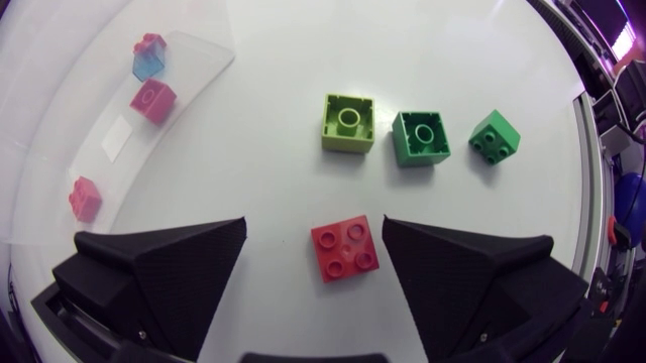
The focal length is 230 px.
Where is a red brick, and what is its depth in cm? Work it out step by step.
Position in the image: (346, 249)
Edges: (316, 256), (372, 241)
Span in pixels = √((372 − 316)² + (256 − 241)²) = 58 px
Real span ≈ 3.1 cm
Distance from the camera = focal length × real span ÷ span in pixels = 230 × 3.1 ÷ 58 = 12.3 cm
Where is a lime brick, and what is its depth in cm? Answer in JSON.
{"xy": [349, 123], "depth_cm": 14.7}
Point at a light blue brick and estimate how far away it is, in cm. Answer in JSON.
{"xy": [149, 64], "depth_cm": 11.0}
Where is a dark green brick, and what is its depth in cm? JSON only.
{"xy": [422, 138], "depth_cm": 14.3}
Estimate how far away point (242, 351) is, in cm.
11.1
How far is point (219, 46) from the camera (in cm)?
16.0
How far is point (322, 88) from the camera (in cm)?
17.1
